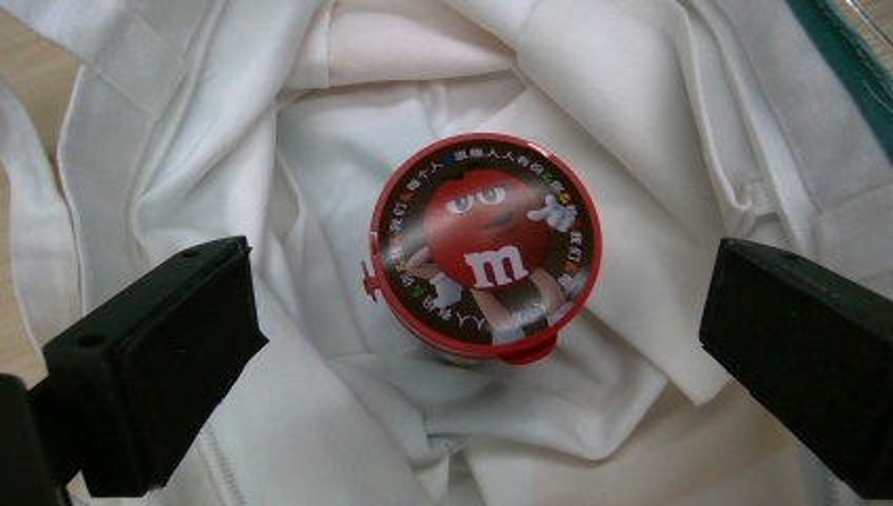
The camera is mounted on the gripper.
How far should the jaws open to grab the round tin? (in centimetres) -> 6.2 centimetres
